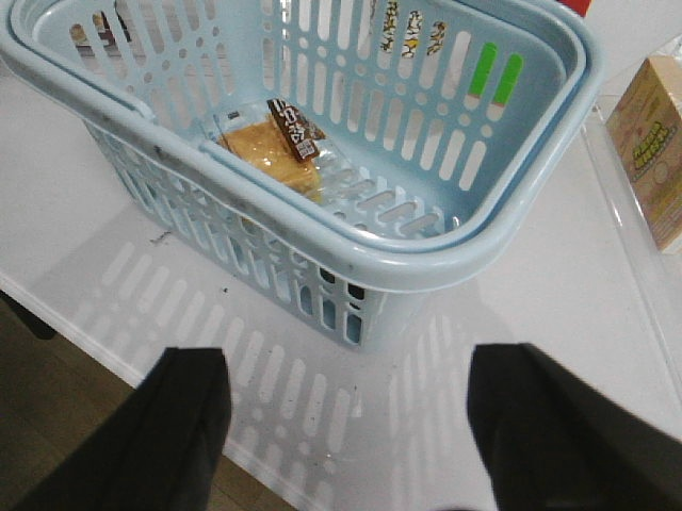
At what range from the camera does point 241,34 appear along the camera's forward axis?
0.459 metres

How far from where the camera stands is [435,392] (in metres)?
0.376

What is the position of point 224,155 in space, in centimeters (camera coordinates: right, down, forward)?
(-5.2, -4.0, 24.3)

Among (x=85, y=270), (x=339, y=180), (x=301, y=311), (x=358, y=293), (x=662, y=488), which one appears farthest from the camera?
(x=339, y=180)

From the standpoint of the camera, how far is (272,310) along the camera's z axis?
0.405 meters

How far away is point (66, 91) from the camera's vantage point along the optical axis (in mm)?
267

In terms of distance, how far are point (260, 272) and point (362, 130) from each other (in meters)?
0.172

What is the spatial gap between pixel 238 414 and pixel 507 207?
0.768 feet

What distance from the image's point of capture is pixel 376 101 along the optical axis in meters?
0.448

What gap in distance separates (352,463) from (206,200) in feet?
0.640

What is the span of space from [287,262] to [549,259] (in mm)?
244

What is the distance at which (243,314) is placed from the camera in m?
0.402

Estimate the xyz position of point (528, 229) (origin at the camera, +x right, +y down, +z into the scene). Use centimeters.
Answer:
(16.6, -1.2, 45.9)

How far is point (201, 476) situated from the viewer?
0.088m

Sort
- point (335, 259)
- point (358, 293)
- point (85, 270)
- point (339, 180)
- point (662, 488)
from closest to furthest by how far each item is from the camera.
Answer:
point (662, 488), point (335, 259), point (358, 293), point (85, 270), point (339, 180)

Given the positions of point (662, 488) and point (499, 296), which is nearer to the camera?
point (662, 488)

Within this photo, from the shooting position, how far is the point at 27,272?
413 millimetres

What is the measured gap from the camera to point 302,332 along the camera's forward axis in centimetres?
39.6

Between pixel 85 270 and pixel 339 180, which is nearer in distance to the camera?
pixel 85 270

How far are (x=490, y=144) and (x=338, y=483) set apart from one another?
0.856 feet

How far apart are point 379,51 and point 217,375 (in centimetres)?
35.2

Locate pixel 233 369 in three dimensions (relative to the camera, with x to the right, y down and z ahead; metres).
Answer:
(-0.075, 0.091, 0.378)
